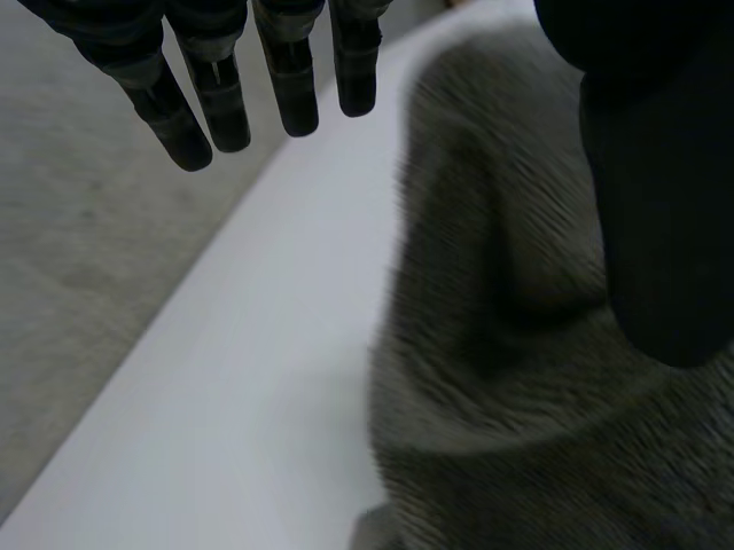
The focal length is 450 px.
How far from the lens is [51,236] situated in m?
0.547

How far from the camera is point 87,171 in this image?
581 millimetres

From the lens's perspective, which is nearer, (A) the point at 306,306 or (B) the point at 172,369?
(A) the point at 306,306

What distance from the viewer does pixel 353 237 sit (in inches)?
17.35

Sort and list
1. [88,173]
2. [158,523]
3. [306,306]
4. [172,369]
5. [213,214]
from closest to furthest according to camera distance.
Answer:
[158,523], [306,306], [172,369], [88,173], [213,214]

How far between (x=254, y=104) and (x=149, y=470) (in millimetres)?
607

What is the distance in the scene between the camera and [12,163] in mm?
523

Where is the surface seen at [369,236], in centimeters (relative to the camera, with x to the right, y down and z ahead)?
(0.2, -4.0, 42.6)

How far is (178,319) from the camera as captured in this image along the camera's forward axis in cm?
57.4

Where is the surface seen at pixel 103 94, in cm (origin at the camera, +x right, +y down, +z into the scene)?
(-35.6, -24.9, 60.0)

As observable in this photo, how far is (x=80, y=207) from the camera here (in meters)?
0.572

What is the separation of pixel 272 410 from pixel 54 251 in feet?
1.306

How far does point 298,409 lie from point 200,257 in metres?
0.432

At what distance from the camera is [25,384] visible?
519 millimetres

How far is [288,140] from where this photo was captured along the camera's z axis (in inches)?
32.03

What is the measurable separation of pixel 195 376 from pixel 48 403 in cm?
23.3

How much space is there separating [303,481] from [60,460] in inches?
15.84

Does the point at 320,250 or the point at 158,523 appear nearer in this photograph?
the point at 158,523

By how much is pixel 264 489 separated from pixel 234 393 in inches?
4.32

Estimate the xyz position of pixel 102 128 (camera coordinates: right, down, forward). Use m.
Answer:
(-0.355, -0.201, 0.597)

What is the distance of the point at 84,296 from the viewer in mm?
569

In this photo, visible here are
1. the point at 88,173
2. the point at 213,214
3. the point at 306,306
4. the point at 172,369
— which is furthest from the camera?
the point at 213,214

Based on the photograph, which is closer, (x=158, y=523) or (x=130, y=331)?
(x=158, y=523)
